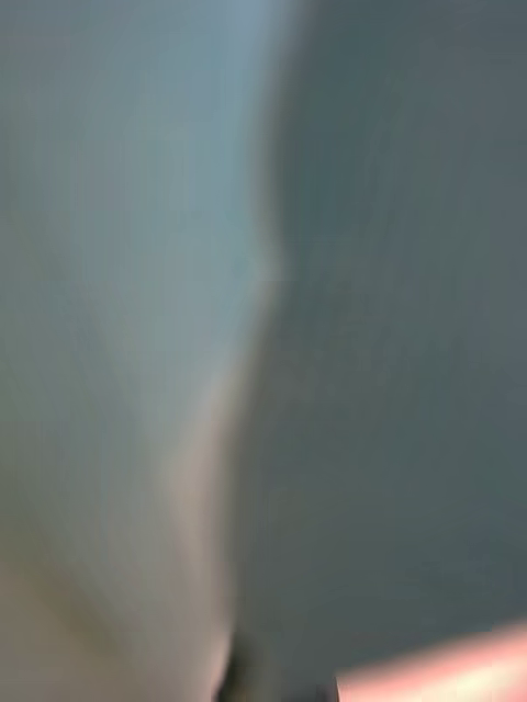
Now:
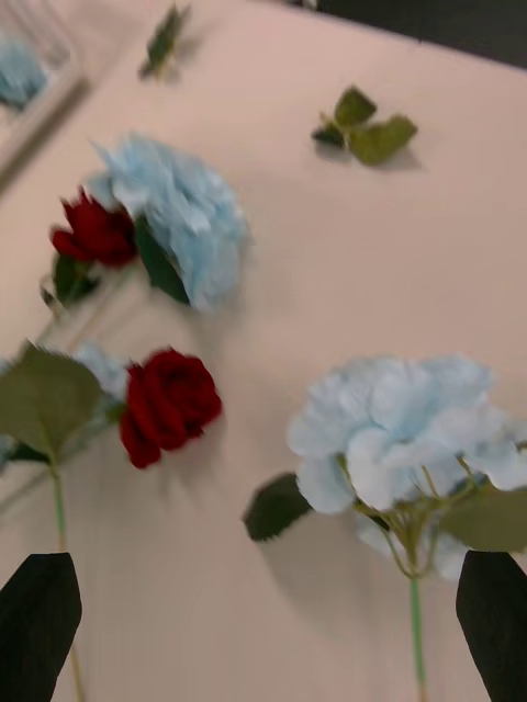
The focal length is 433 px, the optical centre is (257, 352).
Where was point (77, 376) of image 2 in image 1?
out of view
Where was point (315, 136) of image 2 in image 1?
out of view
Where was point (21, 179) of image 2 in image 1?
out of view
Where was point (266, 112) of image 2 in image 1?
out of view
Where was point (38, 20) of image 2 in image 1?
out of view
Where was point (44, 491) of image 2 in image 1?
out of view
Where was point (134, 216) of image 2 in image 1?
out of view
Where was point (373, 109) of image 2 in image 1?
out of view
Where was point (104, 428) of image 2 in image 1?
out of view
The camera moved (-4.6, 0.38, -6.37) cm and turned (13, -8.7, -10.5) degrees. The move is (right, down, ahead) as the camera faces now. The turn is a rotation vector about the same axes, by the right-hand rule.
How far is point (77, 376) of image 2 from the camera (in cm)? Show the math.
Match in image 1: out of view, so can't triangulate
Estimated depth ≈ 30.9 cm
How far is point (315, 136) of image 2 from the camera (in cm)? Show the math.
Match in image 1: out of view, so can't triangulate
Estimated depth ≈ 40.0 cm
